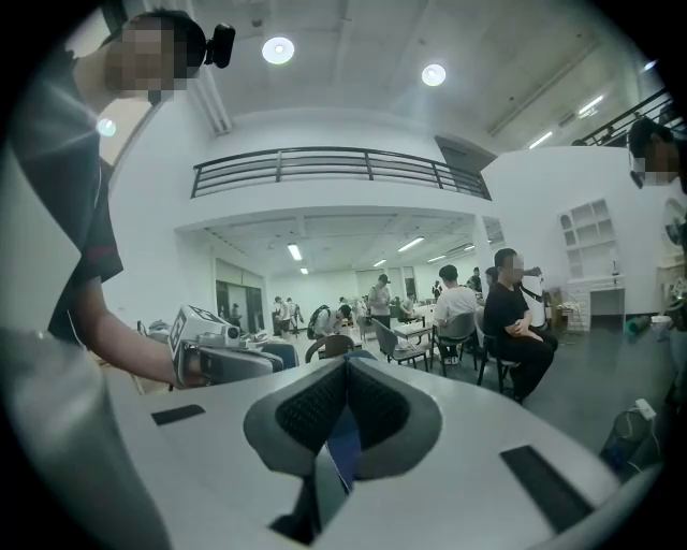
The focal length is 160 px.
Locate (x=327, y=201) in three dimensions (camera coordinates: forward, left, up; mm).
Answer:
(2381, 284, 1204)

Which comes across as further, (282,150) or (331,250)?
(331,250)

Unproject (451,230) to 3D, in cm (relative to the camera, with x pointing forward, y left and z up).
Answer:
(426.3, -314.4, 144.3)

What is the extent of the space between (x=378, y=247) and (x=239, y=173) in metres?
4.386

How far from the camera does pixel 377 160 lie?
2847 millimetres

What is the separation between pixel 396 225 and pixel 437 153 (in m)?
2.502

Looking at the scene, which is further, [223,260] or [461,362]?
[223,260]

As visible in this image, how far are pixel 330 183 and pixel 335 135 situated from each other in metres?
1.715

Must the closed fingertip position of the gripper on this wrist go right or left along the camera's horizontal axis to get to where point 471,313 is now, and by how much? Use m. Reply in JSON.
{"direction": "right", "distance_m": 1.401}

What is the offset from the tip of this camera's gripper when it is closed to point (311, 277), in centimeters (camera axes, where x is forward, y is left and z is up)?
(659.8, 143.1, 9.1)

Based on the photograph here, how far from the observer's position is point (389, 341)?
64.91 inches

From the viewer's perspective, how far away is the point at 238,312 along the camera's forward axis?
183.23 inches

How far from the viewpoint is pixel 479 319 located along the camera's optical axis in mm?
1296

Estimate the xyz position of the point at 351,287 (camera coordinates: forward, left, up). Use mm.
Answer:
(6963, -232, -378)

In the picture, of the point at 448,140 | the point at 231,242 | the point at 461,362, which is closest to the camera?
the point at 461,362

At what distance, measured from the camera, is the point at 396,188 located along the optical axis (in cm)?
258.8

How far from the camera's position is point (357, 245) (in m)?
5.045

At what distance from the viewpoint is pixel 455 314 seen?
1.609 m

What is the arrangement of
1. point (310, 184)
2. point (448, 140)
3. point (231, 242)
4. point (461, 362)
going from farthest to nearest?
point (448, 140) > point (231, 242) > point (310, 184) > point (461, 362)

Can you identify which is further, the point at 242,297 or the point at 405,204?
the point at 242,297

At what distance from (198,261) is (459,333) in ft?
14.829

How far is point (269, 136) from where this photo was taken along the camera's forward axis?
8.749 feet

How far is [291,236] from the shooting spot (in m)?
3.874

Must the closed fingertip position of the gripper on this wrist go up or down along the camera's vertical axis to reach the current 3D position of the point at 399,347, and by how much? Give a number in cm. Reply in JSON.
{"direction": "down", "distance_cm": 78.5}

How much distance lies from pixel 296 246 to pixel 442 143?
6.904 metres

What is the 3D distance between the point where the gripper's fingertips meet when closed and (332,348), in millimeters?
1954

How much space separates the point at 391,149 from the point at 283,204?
2.867m
